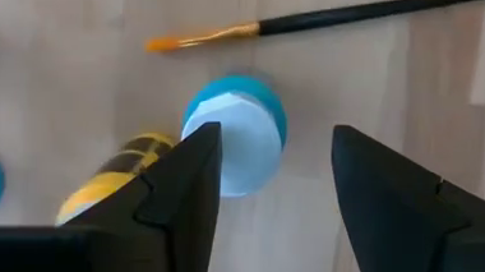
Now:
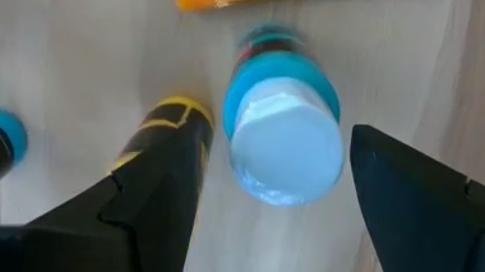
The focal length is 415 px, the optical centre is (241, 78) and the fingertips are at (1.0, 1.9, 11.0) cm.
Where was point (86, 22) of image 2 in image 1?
[63, 66]
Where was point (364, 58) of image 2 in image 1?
[318, 90]
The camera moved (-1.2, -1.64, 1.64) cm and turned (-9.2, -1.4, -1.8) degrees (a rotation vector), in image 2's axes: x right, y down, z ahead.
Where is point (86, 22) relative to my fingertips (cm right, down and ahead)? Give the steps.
Match in image 1: (63, 66)
Lens distortion: small
Corrected for the turn = (63, 66) rotated by (9.2, 1.4, 1.8) degrees = (73, -7)
Parallax in y = -7 - 22 = -29 px
Pixels from centre = -7 - 78 = -85 px
Depth = (focal length * move down - pixels from centre * move ahead) / parallax = (415 * (-1.64) - (-85) * 1.64) / (-29) = (-680.6 - (-139.4)) / (-29) = -541.2 / (-29) = 18.7 cm
Right of the camera = (x - centre x) * depth / focal length = (86 - 241) * 18.7 / 415 = -7.0 cm
Down from the camera = (y - centre y) * depth / focal length = (22 - 78) * 18.7 / 415 = -2.5 cm
Offset = (right, down, depth) - fingertips = (-7.0, -2.5, 18.7) - (1.0, 1.9, 11.0) = (-8.0, -4.4, 7.7) cm
Between the fingers? no
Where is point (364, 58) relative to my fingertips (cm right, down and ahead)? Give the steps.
Match in image 1: (318, 90)
Lens distortion: small
Corrected for the turn = (318, 90) rotated by (9.2, 1.4, 1.8) degrees = (330, 26)
Parallax in x = 330 - 364 = -34 px
Pixels from centre = 330 - 241 = 89 px
Depth = (focal length * move right - pixels from centre * move ahead) / parallax = (415 * (-1.2) - 89 * 1.64) / (-34) = (-498 - 145.96) / (-34) = -643.96 / (-34) = 18.9 cm
Right of the camera = (x - centre x) * depth / focal length = (364 - 241) * 18.9 / 415 = 5.6 cm
Down from the camera = (y - centre y) * depth / focal length = (58 - 78) * 18.9 / 415 = -0.9 cm
Offset = (right, down, depth) - fingertips = (5.6, -0.9, 18.9) - (1.0, 1.9, 11.0) = (4.6, -2.8, 7.9) cm
Between the fingers? no
